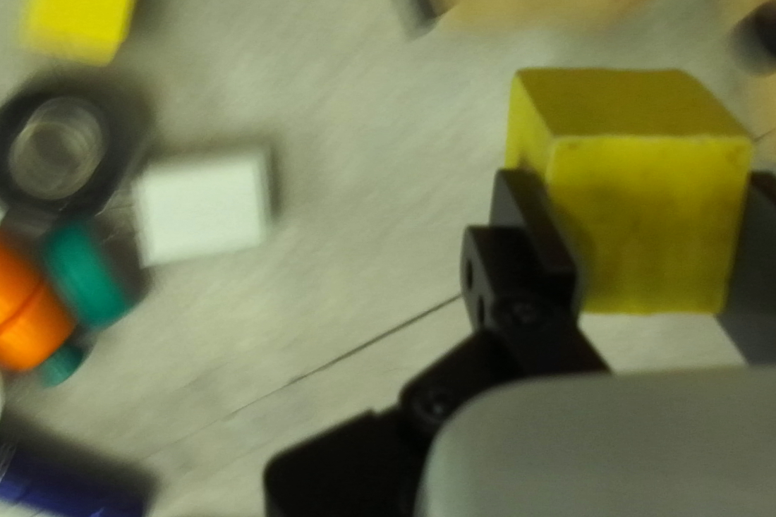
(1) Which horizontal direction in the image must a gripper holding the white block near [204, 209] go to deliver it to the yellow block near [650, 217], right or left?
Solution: right
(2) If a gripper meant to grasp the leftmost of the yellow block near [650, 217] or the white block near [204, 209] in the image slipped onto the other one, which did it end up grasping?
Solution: the yellow block
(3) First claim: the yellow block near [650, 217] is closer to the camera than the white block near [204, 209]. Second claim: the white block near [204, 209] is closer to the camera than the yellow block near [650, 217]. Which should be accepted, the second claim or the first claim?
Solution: the first claim
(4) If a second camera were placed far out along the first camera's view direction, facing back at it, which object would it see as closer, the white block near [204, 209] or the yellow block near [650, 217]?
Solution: the white block
